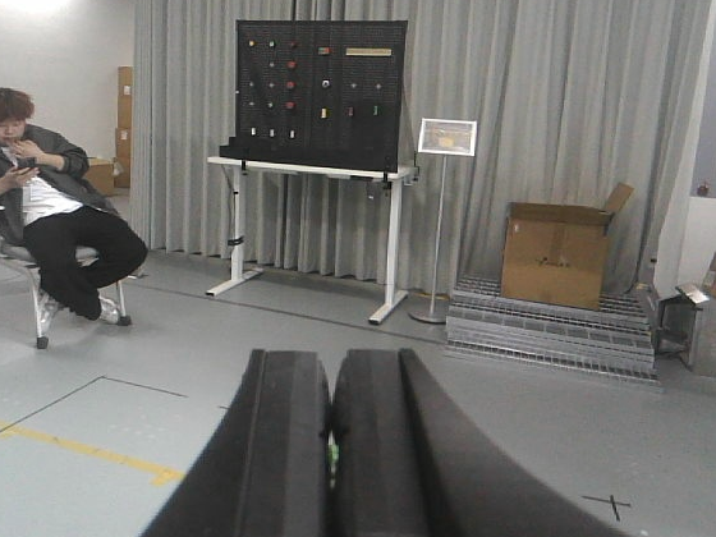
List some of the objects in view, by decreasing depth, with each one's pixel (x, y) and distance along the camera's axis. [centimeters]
- black pegboard: [312, 93], 339.8 cm
- white sign stand: [440, 137], 339.5 cm
- open cardboard box: [554, 253], 321.4 cm
- metal grate platform: [613, 342], 301.7 cm

